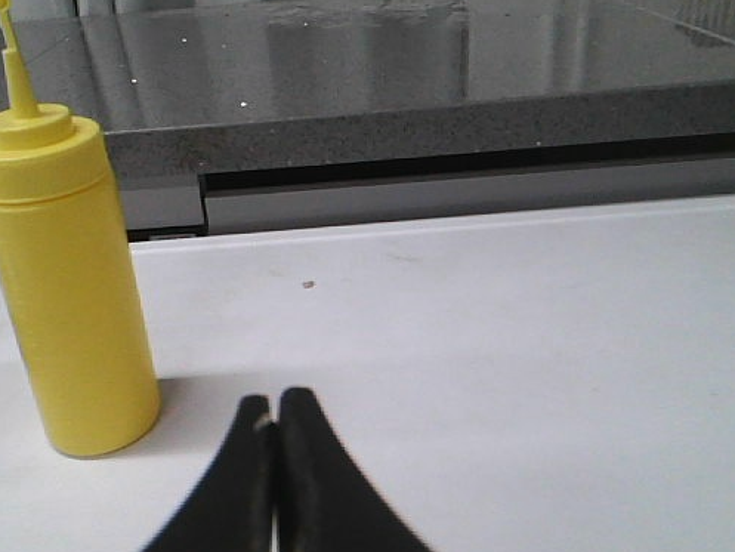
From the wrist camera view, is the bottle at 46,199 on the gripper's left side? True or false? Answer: True.
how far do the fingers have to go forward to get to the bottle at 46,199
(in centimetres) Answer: Approximately 19.8 centimetres.
